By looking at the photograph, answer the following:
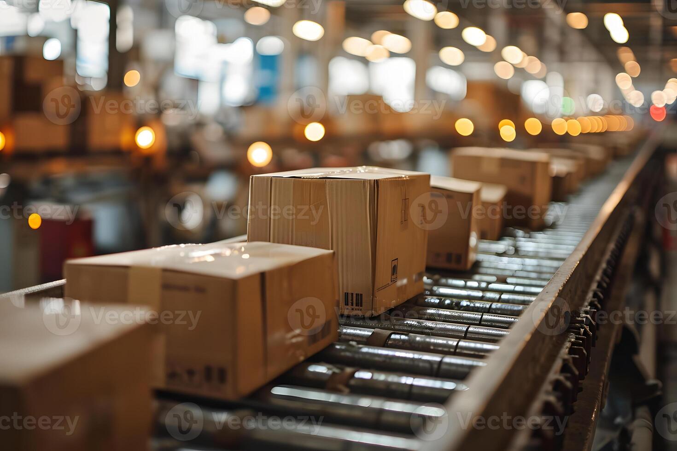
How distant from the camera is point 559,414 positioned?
167 cm

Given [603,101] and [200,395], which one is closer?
[200,395]

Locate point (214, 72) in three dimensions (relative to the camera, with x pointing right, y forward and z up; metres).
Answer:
(-3.75, 19.25, 4.63)

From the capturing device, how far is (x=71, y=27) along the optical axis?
8.36 metres

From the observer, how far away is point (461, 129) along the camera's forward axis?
1188cm

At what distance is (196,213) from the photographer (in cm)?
864

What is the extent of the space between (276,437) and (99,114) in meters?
5.26

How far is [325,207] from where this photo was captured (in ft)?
7.81

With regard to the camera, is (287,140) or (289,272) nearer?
(289,272)

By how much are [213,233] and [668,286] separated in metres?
6.54

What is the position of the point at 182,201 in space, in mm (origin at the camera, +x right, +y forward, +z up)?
(-2034, 8281, 309)

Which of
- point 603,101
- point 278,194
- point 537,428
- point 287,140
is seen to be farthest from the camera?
point 603,101

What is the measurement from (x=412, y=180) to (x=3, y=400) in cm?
189

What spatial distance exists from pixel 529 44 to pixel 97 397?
20.0 m

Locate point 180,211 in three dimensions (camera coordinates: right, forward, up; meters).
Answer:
(-2.10, 8.46, 0.19)

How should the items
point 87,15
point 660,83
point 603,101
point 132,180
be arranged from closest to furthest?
point 132,180 → point 87,15 → point 603,101 → point 660,83

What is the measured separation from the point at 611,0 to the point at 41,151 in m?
9.65

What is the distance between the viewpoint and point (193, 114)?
9961mm

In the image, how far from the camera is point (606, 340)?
304 centimetres

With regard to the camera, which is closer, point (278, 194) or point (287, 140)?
point (278, 194)

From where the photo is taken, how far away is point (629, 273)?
469 cm

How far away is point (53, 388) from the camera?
103 centimetres

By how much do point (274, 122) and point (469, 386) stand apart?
26.3 feet
